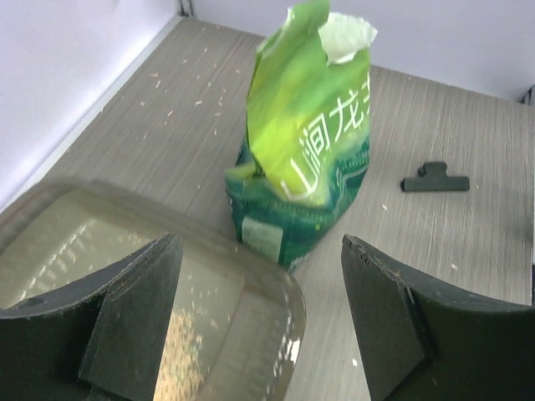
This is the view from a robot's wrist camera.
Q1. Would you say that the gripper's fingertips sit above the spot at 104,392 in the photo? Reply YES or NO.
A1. YES

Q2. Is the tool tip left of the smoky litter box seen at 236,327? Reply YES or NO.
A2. NO

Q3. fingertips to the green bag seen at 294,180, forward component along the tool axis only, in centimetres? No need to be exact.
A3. 10 centimetres

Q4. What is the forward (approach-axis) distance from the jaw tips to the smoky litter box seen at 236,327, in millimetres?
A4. 30 millimetres

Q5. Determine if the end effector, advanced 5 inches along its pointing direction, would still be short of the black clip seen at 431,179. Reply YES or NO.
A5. YES

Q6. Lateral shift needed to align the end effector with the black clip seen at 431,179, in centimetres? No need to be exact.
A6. 25 centimetres to the right

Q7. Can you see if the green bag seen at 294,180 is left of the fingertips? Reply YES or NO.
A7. NO

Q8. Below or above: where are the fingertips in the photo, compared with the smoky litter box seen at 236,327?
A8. above

